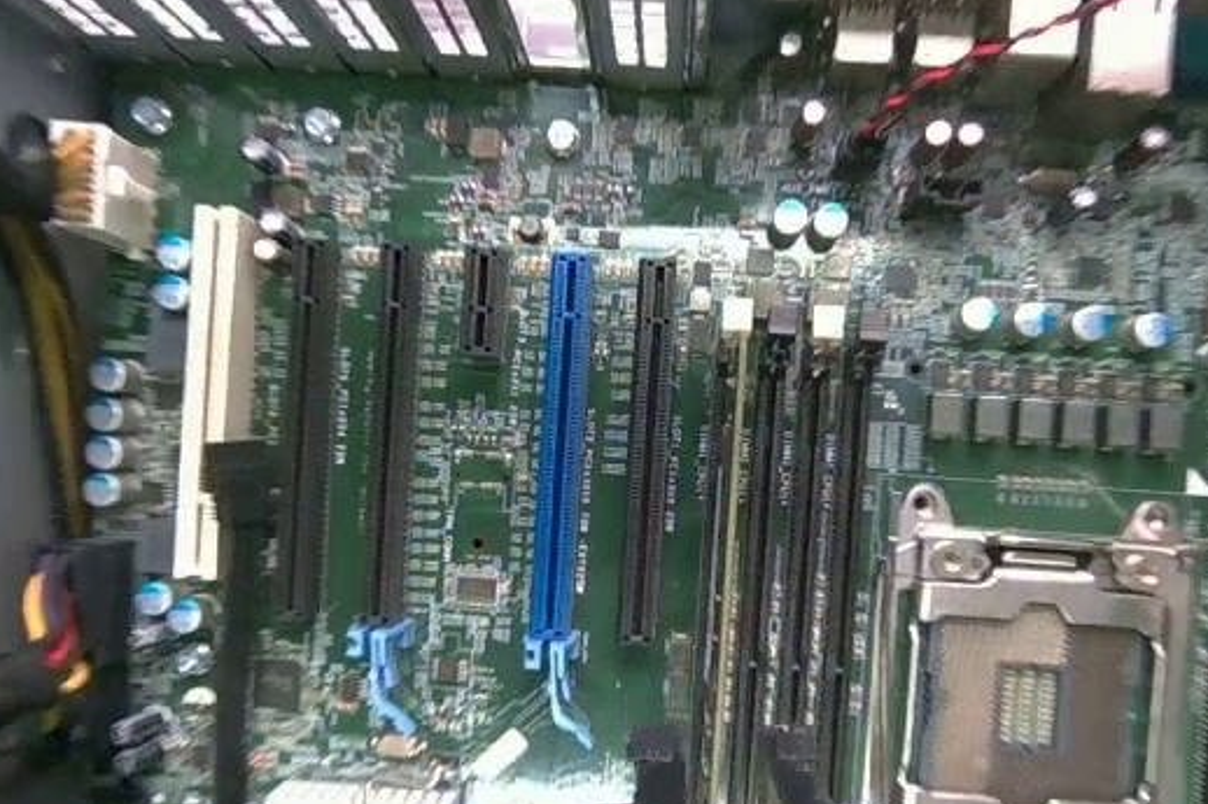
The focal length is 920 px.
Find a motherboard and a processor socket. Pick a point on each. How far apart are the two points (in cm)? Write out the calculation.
Motherboard: at (707, 415), depth ≈ 22.3 cm
Processor socket: at (1045, 639), depth ≈ 22.0 cm
Offset in the image plane ≈ 9.8 cm
Depth offset = 22.3 - 22.0 = 0.3 cm
Distance = √(offset in the image plane² + depth offset²) = √(9.8² + 0.3²) = 9.8 cm
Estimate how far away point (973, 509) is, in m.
0.222
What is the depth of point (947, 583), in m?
0.217
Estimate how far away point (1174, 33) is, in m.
0.209
